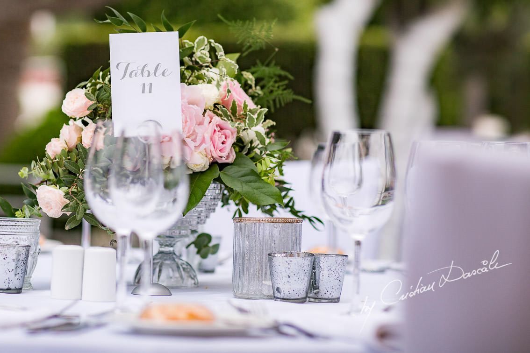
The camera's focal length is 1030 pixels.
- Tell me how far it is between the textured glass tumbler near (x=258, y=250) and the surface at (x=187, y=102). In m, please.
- Approximately 0.23 meters.
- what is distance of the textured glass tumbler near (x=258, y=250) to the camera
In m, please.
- Around 1.45 meters.
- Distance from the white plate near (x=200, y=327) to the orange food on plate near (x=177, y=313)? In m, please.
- Best guess: 0.04 meters.
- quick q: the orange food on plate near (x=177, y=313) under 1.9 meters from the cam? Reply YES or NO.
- YES
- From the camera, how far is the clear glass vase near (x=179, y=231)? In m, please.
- About 1.54 meters from the camera.
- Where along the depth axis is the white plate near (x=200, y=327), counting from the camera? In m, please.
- It's roughly 1.08 meters from the lens.
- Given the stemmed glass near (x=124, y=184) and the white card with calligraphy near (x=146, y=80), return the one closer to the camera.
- the stemmed glass
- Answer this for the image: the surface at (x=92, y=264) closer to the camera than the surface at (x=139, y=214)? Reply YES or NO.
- NO
